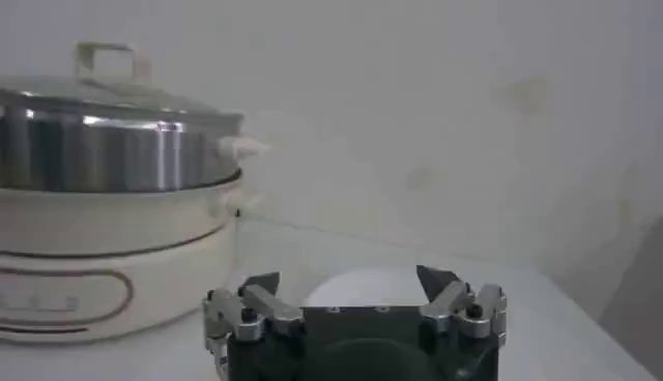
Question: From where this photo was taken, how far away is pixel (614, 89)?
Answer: Looking through the camera, pixel (614, 89) is about 55.9 cm away.

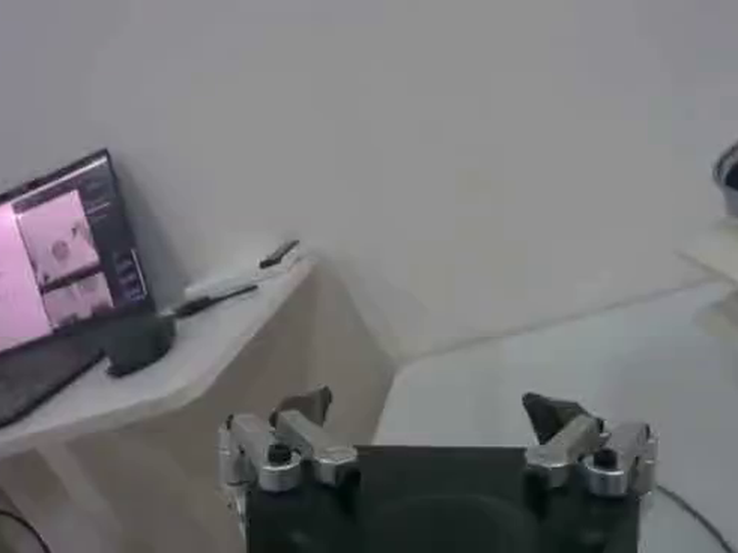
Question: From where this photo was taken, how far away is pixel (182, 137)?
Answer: Looking through the camera, pixel (182, 137) is about 71.9 cm away.

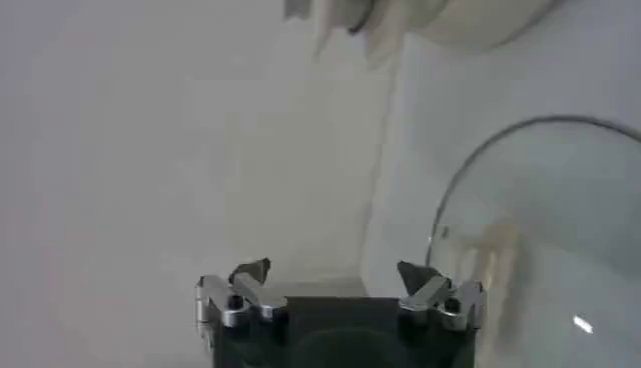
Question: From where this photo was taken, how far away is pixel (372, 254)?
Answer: Looking through the camera, pixel (372, 254) is about 62.8 cm away.

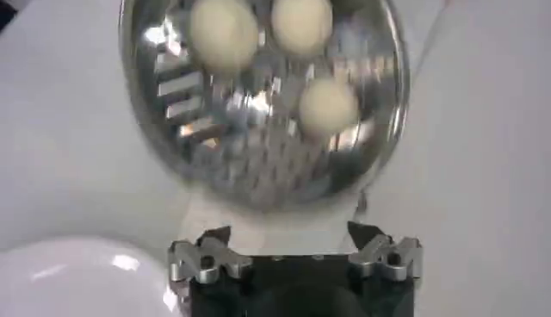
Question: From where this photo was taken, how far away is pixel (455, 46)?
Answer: Looking through the camera, pixel (455, 46) is about 58.2 cm away.

